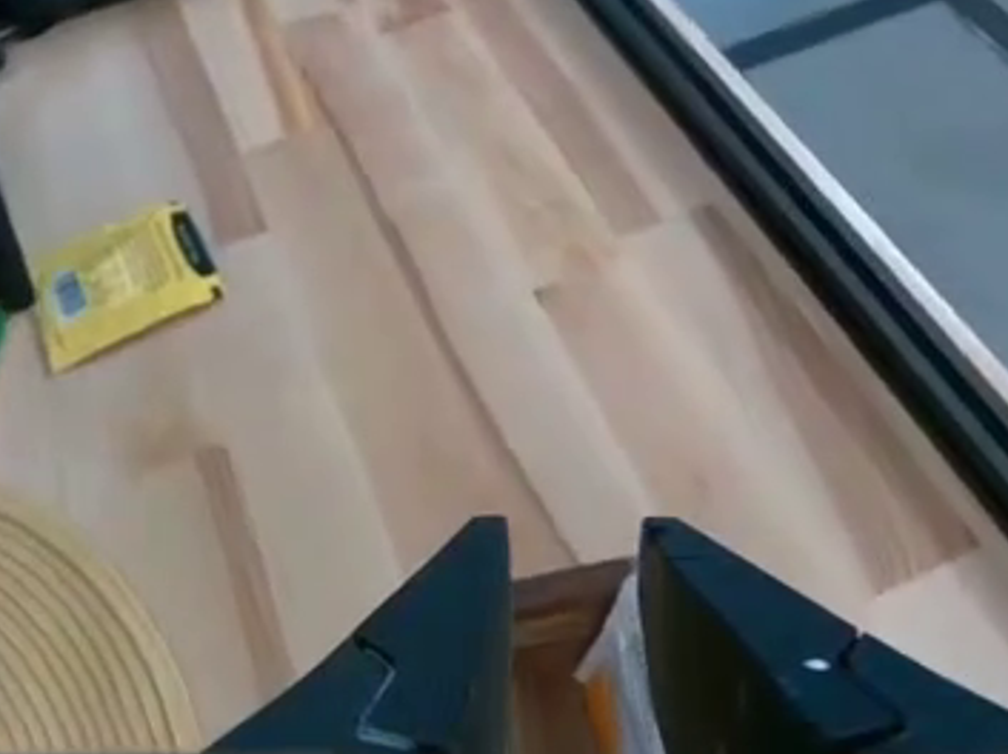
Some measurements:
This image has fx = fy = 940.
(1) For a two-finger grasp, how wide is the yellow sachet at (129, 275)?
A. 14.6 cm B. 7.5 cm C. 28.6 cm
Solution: B
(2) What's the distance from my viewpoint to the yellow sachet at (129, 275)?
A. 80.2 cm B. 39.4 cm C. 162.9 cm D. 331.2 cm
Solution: B
